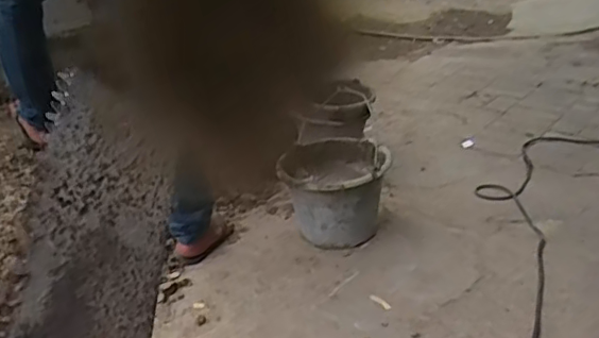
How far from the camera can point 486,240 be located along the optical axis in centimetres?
144.7

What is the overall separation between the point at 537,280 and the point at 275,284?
568 millimetres

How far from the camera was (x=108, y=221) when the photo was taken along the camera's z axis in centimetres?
27.6

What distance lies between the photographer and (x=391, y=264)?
137.9cm

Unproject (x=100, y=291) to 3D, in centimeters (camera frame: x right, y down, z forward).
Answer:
(-8.6, 5.3, 26.1)

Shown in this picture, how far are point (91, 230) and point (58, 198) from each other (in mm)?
20

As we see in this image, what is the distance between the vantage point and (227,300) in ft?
4.209

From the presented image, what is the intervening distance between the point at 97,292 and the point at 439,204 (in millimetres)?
1554

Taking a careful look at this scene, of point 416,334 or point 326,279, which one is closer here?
point 416,334

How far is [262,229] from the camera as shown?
160.0 centimetres

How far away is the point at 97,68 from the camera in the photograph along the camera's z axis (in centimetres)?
194.9

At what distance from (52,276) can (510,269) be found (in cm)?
123.5

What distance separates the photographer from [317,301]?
1.274m

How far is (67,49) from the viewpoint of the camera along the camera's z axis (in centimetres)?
187.1

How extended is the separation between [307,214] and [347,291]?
23.1 cm

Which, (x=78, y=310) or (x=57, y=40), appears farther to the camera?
(x=57, y=40)

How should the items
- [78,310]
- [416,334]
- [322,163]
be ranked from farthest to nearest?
[322,163] → [416,334] → [78,310]

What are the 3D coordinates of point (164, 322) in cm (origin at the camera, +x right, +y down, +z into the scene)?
(-28.3, 32.0, 125.7)

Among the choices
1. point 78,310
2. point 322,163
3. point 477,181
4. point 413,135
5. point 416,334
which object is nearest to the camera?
point 78,310

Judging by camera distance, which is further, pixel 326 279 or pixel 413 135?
pixel 413 135

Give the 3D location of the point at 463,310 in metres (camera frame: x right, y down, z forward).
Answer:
(0.331, 0.286, 1.216)

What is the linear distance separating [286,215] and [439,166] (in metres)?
0.596

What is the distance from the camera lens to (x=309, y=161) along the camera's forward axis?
5.067 ft
